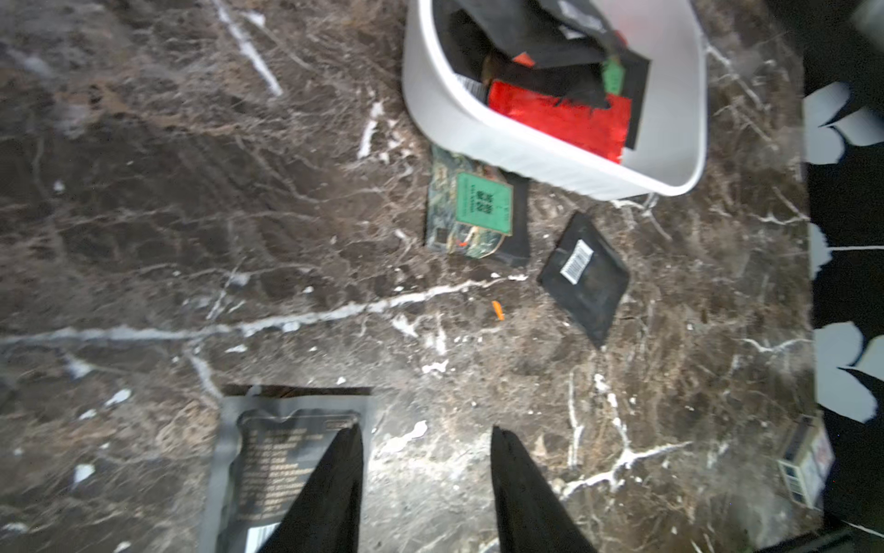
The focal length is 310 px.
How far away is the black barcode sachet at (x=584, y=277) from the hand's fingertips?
21.9 centimeters
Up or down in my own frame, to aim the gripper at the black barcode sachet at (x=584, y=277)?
down
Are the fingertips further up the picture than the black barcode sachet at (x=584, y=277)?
no
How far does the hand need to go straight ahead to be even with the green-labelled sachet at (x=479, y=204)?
15.6 centimeters
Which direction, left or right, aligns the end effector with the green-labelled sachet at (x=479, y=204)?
right
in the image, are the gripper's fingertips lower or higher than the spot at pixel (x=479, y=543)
higher
